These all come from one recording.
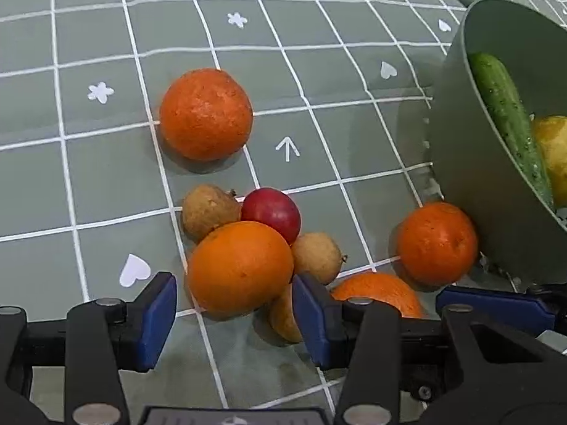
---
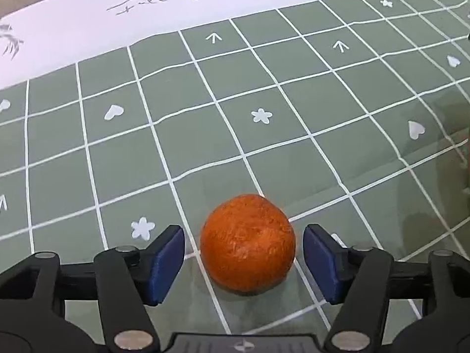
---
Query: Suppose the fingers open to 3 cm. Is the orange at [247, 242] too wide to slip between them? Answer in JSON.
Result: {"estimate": true}
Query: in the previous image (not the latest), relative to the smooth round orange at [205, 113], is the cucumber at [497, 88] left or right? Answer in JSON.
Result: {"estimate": "right"}
